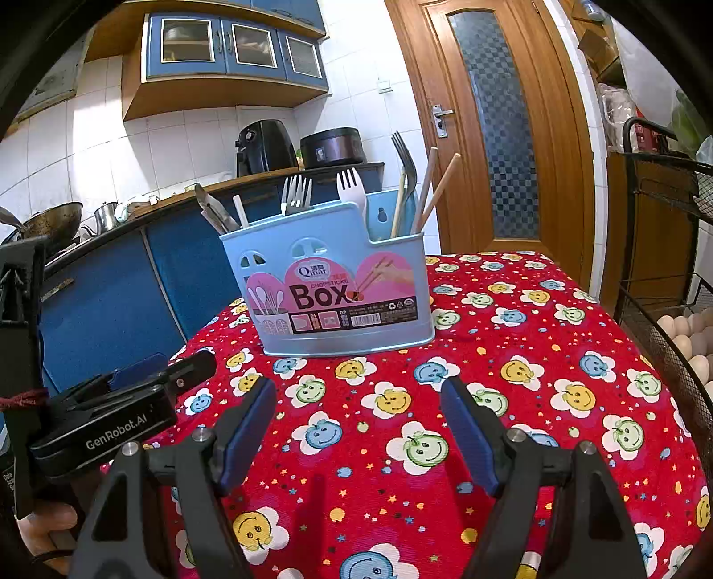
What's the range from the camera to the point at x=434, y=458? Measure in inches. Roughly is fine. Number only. 6
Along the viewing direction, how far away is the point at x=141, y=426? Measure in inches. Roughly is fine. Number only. 3
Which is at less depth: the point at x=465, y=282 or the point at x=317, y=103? point at x=465, y=282
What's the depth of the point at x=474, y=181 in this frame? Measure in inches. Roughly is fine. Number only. 46
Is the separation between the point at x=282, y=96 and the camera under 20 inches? nope
